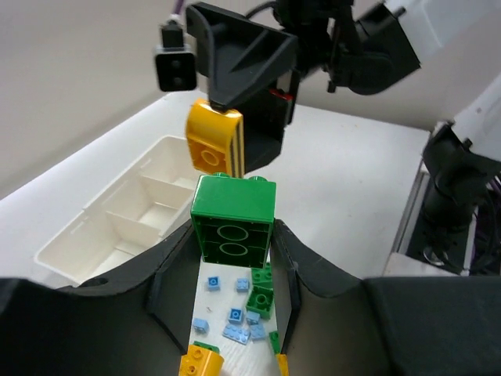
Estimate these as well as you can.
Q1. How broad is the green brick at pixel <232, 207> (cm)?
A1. 3.2 centimetres

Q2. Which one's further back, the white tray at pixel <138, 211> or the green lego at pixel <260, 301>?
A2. the white tray

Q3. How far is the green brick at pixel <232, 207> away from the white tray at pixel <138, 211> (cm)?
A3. 44.3 centimetres

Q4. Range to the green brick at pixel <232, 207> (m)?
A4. 0.122 metres

